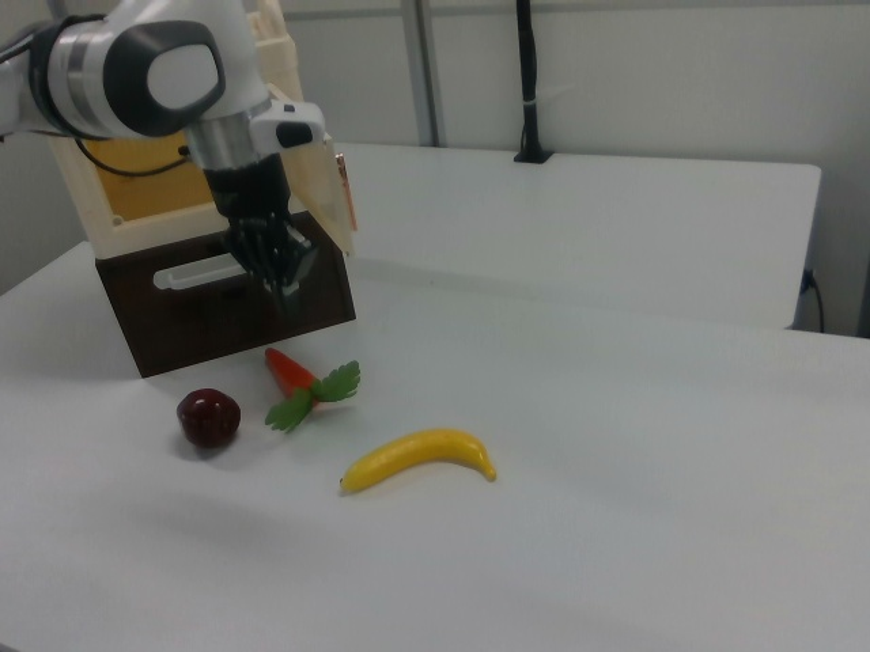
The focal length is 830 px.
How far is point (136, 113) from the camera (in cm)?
65.6
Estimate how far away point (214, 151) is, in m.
0.758
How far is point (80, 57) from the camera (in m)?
0.653
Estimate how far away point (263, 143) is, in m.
0.764
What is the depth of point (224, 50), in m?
0.718
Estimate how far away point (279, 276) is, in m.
0.852
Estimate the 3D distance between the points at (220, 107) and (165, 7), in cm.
9.6
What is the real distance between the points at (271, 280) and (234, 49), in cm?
24.4
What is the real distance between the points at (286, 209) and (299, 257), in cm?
4.9
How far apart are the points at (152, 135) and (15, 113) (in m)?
0.120
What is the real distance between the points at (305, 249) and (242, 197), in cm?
7.7
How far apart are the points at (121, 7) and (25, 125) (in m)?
0.132
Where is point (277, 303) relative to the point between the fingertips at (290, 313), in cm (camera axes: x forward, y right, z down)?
-1.4, -1.1, -1.0
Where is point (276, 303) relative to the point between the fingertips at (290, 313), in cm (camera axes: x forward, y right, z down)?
-1.4, -1.2, -1.0
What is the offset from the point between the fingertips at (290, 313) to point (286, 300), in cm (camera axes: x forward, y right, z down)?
-2.0, -0.1, -1.3
